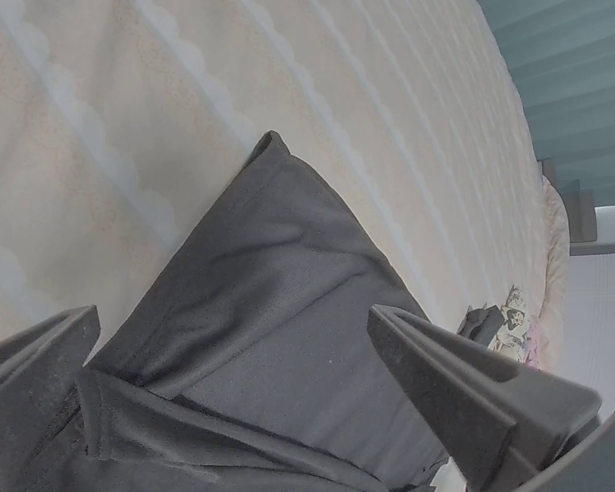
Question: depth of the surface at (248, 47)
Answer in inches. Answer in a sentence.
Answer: The camera sees the surface at (248, 47) at a depth of 6.8in.

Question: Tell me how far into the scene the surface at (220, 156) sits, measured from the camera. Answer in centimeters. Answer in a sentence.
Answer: The surface at (220, 156) appears at a camera distance of 16.6cm.

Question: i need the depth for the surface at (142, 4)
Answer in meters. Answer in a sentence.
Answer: From the lens, the surface at (142, 4) is about 0.118m away.

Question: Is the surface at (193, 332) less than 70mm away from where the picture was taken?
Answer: no

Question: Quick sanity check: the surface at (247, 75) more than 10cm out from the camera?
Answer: yes

